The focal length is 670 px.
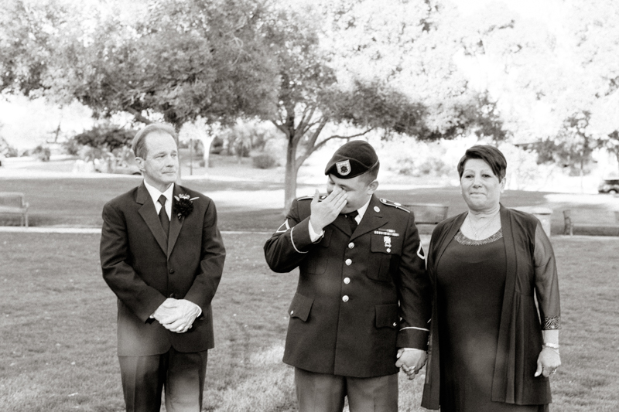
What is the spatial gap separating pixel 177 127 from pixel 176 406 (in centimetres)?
1258

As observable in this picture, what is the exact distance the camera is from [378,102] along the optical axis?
1803cm

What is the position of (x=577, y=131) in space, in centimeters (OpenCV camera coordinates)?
(1015, -281, 2534)

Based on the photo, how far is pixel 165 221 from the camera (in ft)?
12.5

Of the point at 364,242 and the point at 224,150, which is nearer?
the point at 364,242

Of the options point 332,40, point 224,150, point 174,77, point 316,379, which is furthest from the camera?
point 224,150

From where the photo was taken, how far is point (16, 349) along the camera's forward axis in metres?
6.87

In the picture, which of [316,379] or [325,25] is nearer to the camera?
[316,379]

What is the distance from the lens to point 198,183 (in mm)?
44312

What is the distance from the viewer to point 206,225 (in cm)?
394

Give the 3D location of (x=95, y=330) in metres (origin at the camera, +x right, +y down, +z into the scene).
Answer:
(-2.46, 1.43, 7.70)

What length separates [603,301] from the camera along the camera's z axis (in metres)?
9.86

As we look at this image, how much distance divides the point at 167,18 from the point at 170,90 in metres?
1.61

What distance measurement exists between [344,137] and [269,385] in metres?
15.9

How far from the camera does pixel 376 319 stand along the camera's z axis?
356 cm

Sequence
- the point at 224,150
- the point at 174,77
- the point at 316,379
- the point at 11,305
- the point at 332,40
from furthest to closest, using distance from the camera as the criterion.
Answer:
1. the point at 224,150
2. the point at 332,40
3. the point at 174,77
4. the point at 11,305
5. the point at 316,379

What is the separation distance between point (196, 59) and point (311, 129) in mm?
12529

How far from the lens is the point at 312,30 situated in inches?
722

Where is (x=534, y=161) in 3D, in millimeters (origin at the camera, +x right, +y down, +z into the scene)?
(16627, -3320, 49531)

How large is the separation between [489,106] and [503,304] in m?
18.4

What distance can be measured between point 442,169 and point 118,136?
98.7ft

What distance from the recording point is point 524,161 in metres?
49.2

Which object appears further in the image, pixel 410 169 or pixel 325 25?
pixel 410 169
